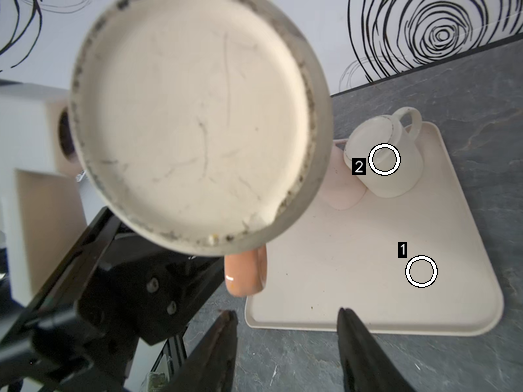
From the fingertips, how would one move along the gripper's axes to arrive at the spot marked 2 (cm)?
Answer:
12.3 centimetres right, 0.2 centimetres up, 19.6 centimetres forward.
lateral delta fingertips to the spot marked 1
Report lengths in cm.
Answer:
15.9 centimetres right.
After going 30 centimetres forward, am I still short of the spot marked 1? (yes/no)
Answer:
No.
